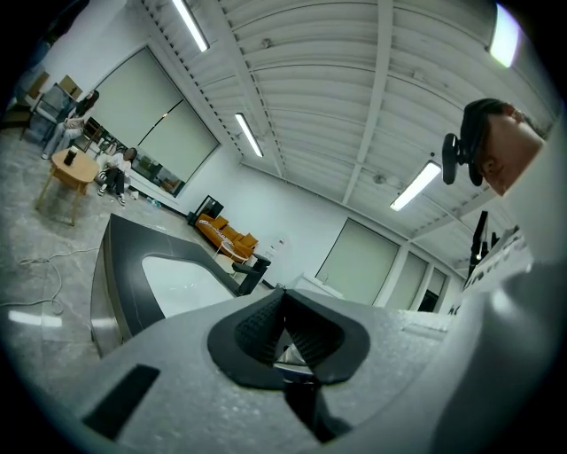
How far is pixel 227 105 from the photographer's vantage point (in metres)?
2.367

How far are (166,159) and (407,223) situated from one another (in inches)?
246.43

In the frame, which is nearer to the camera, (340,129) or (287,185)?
(340,129)

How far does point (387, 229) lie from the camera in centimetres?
297.4

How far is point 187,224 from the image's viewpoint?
3383 mm

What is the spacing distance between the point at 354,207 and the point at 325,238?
3.527 ft

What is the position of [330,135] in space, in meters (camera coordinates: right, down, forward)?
(0.771, -1.466, 1.903)

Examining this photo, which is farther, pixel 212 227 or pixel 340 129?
pixel 212 227

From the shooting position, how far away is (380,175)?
5.372ft

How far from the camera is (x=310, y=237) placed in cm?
332.2

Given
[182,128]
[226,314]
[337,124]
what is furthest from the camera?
[182,128]

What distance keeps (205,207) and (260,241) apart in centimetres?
200.0

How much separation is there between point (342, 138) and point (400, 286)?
140.11 inches

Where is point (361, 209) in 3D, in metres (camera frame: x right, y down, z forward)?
(1.910, -0.362, 3.051)

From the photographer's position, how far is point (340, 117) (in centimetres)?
150.7

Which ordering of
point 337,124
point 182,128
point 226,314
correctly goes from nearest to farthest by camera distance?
point 226,314, point 337,124, point 182,128

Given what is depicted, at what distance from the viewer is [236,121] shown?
2838 mm

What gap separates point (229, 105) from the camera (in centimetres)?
237.0

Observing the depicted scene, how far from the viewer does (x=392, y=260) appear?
276.9 centimetres

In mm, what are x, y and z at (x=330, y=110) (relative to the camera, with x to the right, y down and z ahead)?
(663, -1611, 1500)

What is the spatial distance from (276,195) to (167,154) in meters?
3.310

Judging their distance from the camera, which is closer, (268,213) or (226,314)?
(226,314)

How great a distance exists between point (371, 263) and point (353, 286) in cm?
72.4
